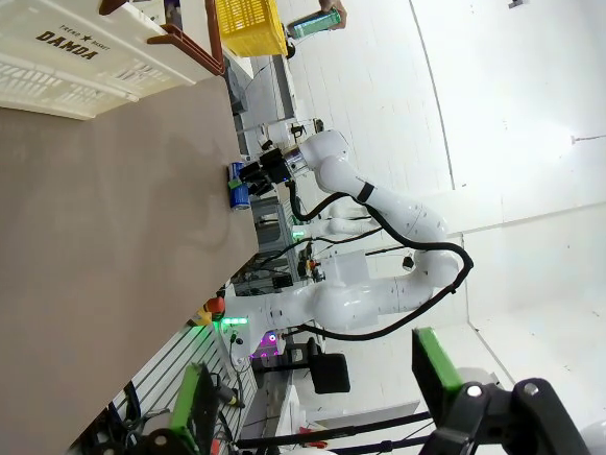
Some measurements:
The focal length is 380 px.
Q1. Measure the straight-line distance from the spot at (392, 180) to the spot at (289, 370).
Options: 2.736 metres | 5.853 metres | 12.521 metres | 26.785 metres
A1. 2.736 metres

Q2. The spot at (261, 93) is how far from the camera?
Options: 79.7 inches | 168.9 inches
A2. 168.9 inches

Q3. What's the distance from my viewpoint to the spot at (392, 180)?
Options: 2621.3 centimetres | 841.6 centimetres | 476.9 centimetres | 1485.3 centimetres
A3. 476.9 centimetres

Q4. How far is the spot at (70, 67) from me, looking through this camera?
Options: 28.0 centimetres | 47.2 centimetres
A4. 28.0 centimetres

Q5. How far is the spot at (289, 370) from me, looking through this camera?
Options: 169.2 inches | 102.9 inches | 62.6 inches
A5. 169.2 inches

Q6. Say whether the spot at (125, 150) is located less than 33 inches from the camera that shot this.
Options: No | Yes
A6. Yes

